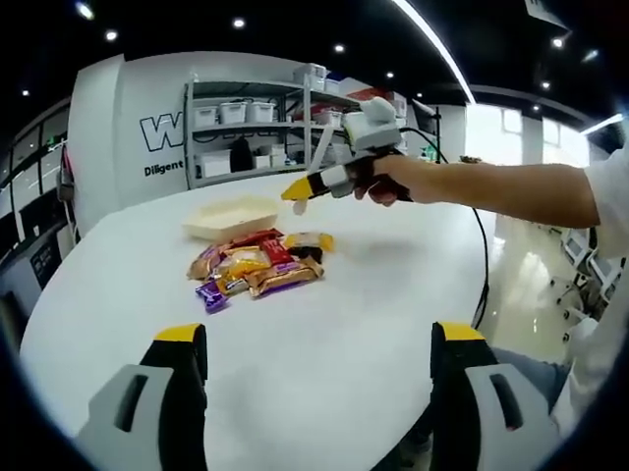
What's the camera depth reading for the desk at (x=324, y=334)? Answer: 16.2 cm
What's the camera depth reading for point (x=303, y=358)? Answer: 13.9 cm
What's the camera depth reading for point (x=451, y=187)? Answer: 22.7 cm
